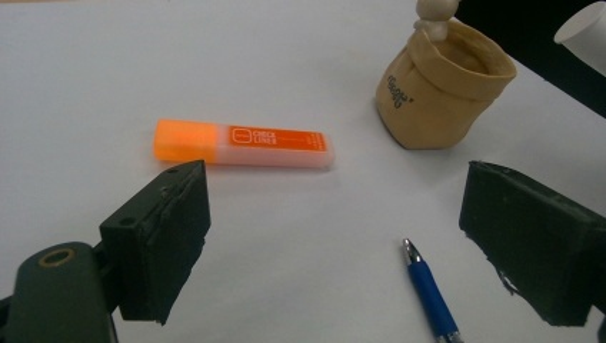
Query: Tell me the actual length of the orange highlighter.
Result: Roughly 4.4in at its longest.
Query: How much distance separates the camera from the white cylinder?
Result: 7.0in.
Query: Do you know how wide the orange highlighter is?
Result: Something like 1.0in.
